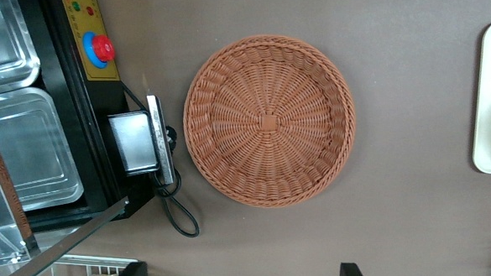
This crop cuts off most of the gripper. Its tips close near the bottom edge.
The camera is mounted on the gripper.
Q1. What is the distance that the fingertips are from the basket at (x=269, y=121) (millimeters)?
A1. 442 millimeters

